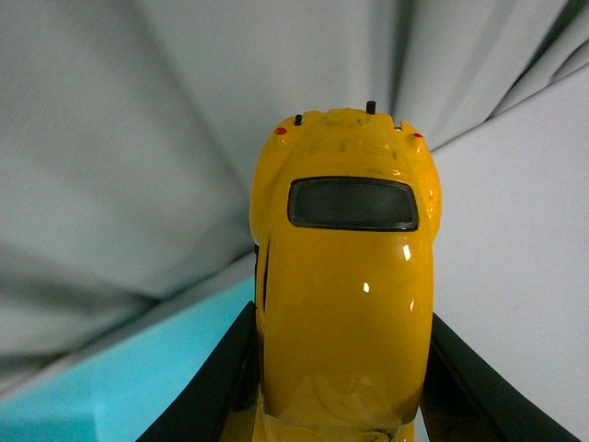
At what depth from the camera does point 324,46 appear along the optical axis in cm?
16.3

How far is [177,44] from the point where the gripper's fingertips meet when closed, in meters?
0.105

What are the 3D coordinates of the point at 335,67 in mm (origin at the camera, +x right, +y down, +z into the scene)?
(20, -78, 181)

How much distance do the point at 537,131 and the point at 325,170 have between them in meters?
0.403

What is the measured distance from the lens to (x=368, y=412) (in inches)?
2.84

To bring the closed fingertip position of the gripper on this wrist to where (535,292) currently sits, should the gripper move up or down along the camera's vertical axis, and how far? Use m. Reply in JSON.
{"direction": "down", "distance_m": 0.037}

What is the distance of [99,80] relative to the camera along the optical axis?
135 millimetres

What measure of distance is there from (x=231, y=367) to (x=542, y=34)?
1.056ft

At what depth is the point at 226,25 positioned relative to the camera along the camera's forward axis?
0.129 m

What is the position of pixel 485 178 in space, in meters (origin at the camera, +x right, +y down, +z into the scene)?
(0.193, -0.049, 0.368)

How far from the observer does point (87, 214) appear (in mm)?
186

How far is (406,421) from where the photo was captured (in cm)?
7.3

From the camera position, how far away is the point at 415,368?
0.072 m

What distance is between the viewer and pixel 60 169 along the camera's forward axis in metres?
0.155

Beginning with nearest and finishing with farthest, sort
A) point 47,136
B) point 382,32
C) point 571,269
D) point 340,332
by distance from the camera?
point 340,332
point 47,136
point 382,32
point 571,269

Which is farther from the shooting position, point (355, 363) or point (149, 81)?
point (149, 81)

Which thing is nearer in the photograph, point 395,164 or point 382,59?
point 395,164

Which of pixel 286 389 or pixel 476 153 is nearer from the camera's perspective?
pixel 286 389

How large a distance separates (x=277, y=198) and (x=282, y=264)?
0.54 inches

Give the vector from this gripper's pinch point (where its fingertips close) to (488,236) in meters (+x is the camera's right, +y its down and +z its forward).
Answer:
(0.175, -0.012, 0.245)

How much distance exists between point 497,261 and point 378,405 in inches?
12.43

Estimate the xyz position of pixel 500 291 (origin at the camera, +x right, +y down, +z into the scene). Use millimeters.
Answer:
(184, 58, 327)

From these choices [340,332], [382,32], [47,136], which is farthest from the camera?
[382,32]

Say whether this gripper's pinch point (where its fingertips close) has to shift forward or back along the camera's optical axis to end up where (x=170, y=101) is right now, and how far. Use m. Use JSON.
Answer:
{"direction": "forward", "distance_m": 0.056}

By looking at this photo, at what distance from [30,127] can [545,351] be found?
0.377 meters

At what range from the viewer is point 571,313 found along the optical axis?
311mm
